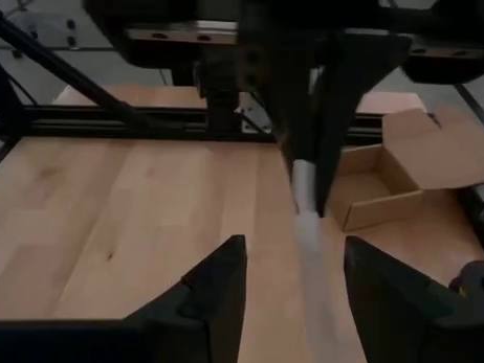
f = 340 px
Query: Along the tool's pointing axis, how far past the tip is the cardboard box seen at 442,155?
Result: approximately 36.1 centimeters
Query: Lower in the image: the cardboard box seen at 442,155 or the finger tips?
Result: the finger tips
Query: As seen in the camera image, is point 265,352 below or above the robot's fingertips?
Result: below
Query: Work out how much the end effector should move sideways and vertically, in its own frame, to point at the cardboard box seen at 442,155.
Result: right by 24.6 centimeters / down by 6.5 centimeters
